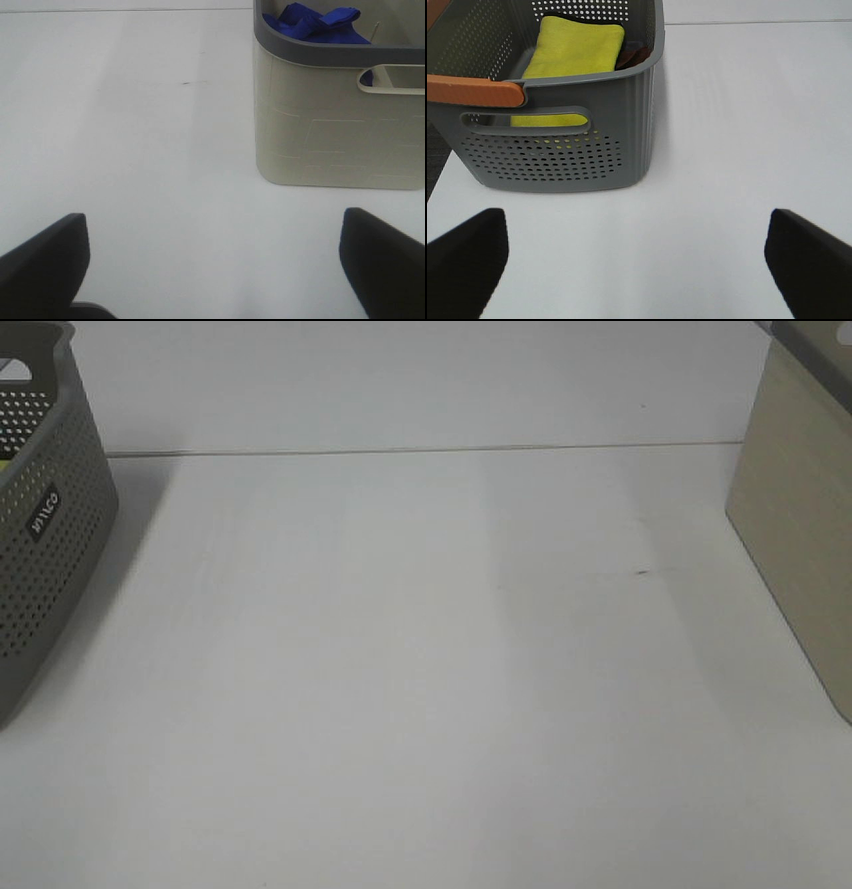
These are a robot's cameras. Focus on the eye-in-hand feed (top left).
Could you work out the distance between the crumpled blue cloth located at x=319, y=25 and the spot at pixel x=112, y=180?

~347 mm

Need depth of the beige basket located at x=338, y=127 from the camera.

~320 mm

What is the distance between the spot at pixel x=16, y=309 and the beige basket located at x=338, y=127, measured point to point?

~299 mm

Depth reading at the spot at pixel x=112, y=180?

~436 mm

